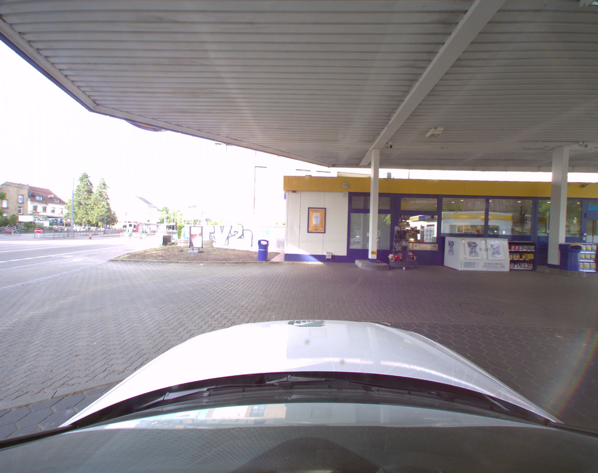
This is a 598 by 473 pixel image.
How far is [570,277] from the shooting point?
24.5ft

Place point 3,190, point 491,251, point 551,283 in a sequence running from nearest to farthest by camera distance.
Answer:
1. point 551,283
2. point 491,251
3. point 3,190

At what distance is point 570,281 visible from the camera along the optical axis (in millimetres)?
6984

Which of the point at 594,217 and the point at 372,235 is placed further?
the point at 594,217

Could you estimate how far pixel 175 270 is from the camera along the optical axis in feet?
28.3

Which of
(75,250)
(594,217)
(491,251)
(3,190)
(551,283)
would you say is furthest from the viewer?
(3,190)

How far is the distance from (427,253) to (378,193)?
3156mm

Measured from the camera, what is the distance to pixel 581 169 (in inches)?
411

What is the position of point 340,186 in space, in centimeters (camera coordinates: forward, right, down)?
(925, 153, -199)

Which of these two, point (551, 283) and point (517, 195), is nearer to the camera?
point (551, 283)

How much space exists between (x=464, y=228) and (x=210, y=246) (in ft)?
60.2

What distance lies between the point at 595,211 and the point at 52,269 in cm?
2212

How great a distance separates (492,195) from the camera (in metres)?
9.10

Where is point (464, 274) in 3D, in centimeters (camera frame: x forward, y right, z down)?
(746, 538, 130)

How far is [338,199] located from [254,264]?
4.45 metres

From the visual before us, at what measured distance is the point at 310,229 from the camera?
9.35 meters

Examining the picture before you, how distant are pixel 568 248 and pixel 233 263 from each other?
12.3 m

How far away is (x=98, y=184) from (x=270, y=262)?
80274mm

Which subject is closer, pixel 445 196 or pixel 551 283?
pixel 551 283

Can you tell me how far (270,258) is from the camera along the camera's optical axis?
10.7 metres

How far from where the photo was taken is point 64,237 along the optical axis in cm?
3017

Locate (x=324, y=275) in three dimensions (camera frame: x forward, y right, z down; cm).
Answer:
(708, 66, 127)

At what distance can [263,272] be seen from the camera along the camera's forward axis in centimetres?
763
